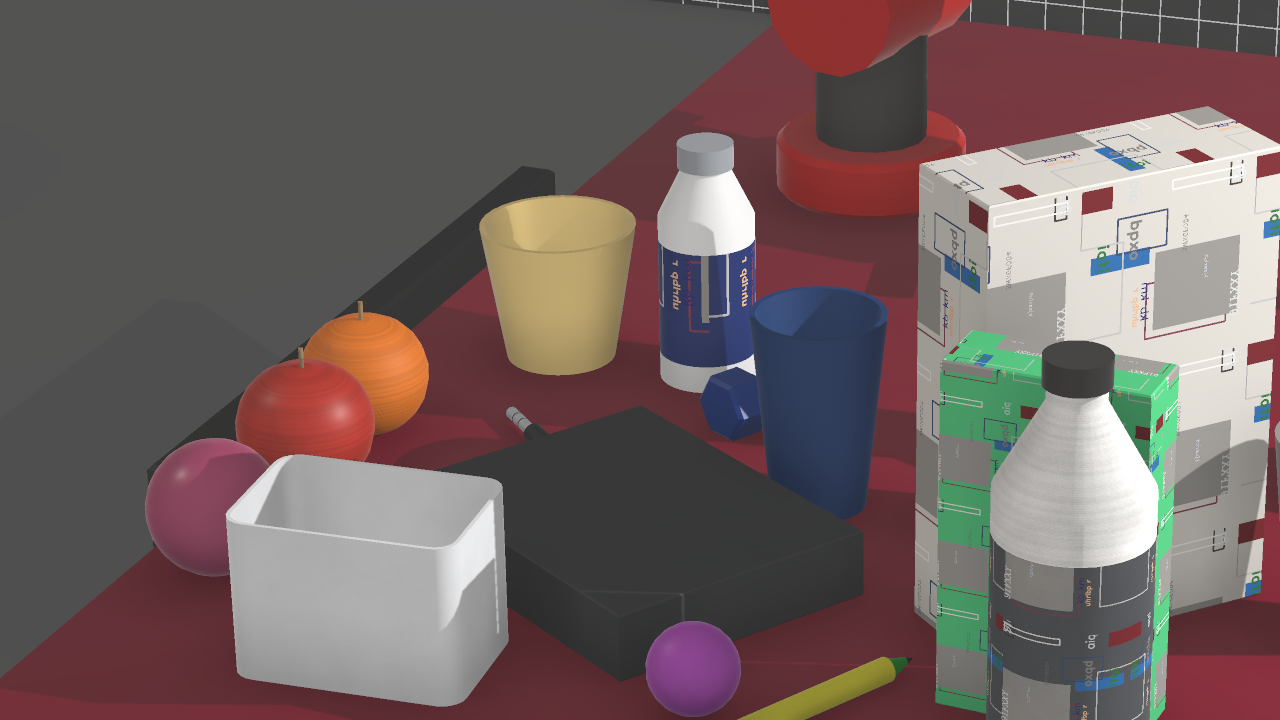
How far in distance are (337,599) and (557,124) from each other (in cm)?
320.9

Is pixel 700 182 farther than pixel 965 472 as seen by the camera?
Yes

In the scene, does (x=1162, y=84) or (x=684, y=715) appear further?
(x=1162, y=84)

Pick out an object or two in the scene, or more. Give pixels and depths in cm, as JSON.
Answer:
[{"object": "ball", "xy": [693, 668], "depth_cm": 165.6}, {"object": "bottle", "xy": [1072, 555], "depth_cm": 154.4}]

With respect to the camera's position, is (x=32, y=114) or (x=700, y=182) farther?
(x=32, y=114)

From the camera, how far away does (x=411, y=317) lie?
131.08 inches

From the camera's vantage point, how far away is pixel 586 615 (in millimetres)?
1721

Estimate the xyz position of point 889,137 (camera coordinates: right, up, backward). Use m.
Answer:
(0.148, 0.132, -2.226)

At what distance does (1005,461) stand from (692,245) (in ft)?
1.413

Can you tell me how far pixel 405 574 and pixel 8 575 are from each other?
2122 mm

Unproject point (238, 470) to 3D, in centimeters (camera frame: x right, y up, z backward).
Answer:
(-19.1, -5.3, -178.7)

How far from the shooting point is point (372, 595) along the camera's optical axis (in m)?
1.682

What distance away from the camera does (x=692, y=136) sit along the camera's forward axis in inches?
77.94

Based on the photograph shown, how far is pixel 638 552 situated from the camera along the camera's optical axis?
175.5 cm

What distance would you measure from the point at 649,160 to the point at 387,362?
435mm

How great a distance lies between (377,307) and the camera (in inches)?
129.10

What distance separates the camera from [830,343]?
1.807 m

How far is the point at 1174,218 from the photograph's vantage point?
5.489 feet
